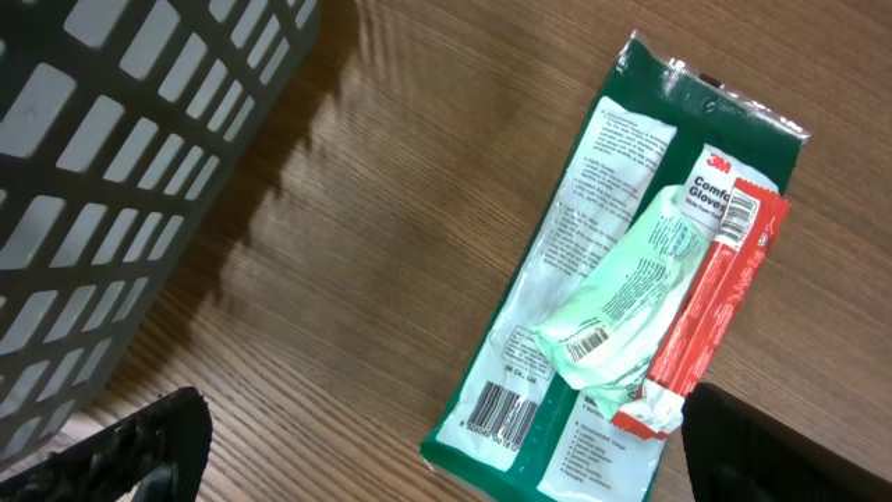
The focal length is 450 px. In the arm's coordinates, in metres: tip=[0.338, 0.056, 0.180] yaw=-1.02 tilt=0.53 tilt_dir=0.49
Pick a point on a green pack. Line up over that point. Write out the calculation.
Green pack: pixel (521, 439)
Going straight down, the gripper lands at: (435, 328)
Error right in the picture: about 0.052 m
Error up in the picture: about -0.065 m
Picture right, in the arm's axes = (cos(yaw), sin(yaw)) = (cos(-1.02), sin(-1.02)) = (0.523, -0.852)
Picture up, in the arm's axes = (-sin(yaw), cos(yaw)) = (0.852, 0.523)
Move = error right * picture right + error up * picture up = 0.052 * (0.523, -0.852) + (-0.065) * (0.852, 0.523) = (-0.028, -0.078) m
Goal = tip + move = (0.338, 0.056) + (-0.028, -0.078) = (0.310, -0.022) m
Distance to move = sqrt((-0.028)^2 + (-0.078)^2) = 0.083 m
Already lined up (within 0.02 m)? 0.083 >= 0.02, so no
